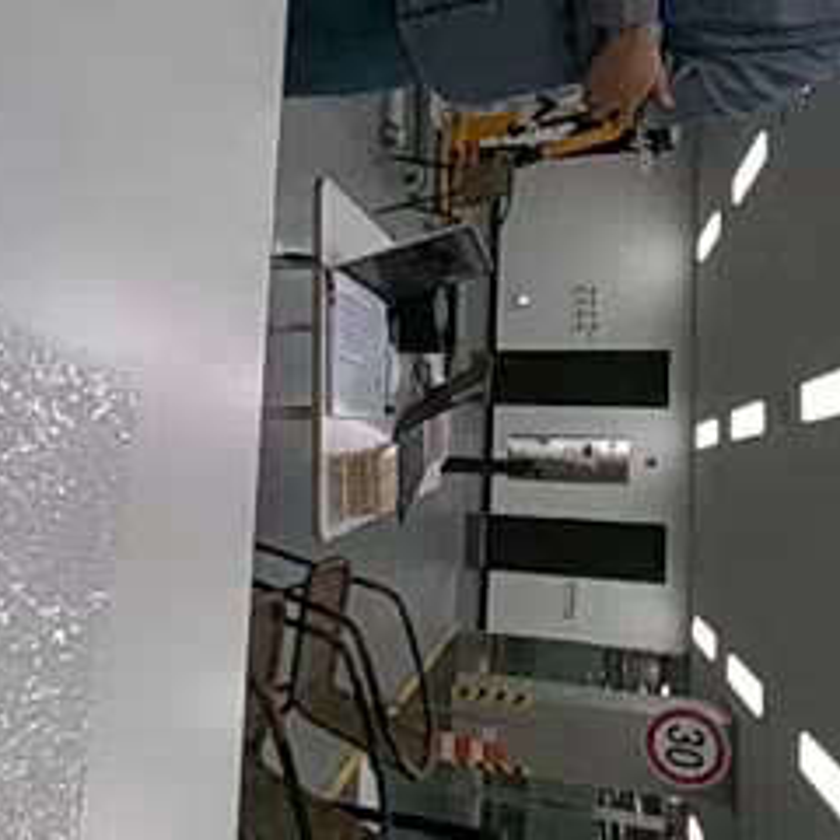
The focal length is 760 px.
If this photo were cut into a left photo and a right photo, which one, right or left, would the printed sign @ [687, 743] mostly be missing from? left
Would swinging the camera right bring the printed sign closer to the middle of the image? yes
